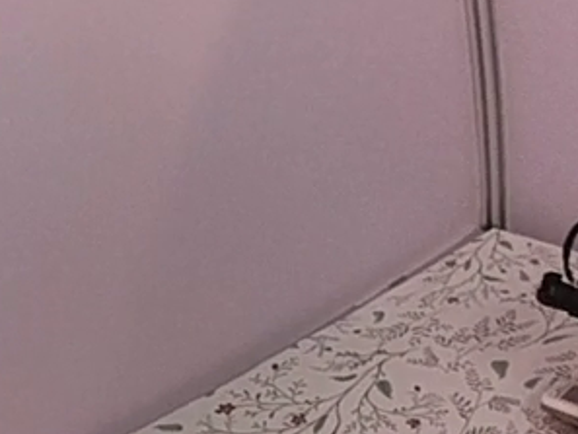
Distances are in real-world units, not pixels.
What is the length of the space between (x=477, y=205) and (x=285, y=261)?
0.375m

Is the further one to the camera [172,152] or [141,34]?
[172,152]

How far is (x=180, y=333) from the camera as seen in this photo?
2.083ft

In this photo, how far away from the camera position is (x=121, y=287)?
583mm

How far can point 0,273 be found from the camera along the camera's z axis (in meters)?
0.503

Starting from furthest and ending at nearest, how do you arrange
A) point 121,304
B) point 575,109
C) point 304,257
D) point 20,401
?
point 575,109
point 304,257
point 121,304
point 20,401

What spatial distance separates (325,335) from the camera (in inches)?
28.50

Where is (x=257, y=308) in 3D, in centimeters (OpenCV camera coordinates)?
(-3.3, 9.7, 69.8)

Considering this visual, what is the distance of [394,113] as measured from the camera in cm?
79.0

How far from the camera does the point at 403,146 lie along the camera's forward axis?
0.812 m

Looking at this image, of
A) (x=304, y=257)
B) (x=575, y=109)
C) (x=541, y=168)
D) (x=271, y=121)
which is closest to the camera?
(x=271, y=121)

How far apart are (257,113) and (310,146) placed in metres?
0.082

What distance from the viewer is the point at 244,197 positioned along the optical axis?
2.161 feet

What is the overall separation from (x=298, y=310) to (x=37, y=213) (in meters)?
0.330

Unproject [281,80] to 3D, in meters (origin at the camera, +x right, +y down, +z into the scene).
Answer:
(-0.006, -0.137, 0.665)

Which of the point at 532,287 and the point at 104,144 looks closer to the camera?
the point at 104,144

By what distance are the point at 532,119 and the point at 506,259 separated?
0.668ft

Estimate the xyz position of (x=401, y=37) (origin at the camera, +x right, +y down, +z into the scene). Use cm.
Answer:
(13.9, -21.5, 77.8)

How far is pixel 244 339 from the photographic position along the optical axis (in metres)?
0.694

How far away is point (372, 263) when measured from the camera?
81.0 cm

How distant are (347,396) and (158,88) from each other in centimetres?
33.4

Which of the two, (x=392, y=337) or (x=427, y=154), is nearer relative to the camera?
(x=392, y=337)

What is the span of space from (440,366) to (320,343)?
13.8 centimetres
